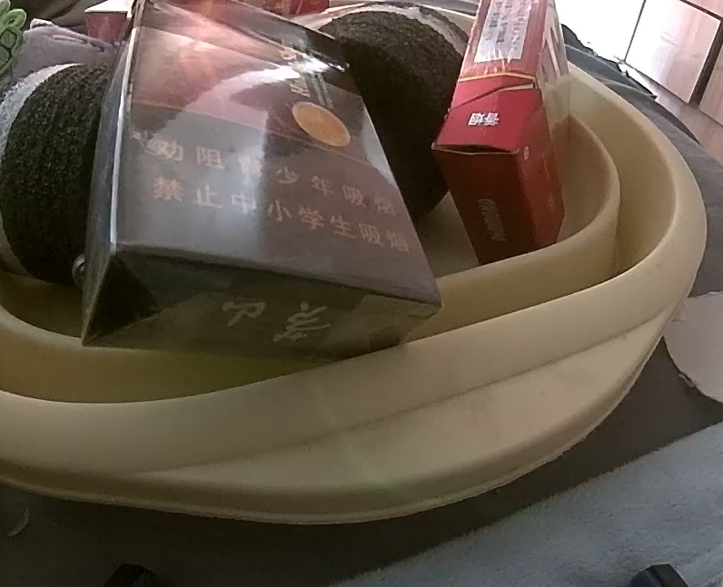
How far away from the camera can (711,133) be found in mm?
1581

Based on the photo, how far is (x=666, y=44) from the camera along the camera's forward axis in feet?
5.428

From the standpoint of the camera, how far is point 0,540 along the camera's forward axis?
0.117m

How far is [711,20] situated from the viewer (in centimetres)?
145.4

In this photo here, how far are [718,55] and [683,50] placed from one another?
0.477 feet

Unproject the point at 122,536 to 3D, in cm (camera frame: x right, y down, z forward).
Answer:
(-6.1, 5.7, 12.3)

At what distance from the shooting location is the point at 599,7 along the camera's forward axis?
1.883 meters

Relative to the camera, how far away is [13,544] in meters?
0.117

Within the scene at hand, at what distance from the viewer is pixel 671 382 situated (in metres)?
0.161

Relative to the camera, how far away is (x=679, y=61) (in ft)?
5.326

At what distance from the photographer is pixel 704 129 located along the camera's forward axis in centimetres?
160.4

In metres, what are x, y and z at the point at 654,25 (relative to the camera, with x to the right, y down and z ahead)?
(0.999, -1.014, 1.681)

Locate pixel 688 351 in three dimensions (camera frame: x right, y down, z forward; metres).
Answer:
(0.108, 0.015, 0.166)
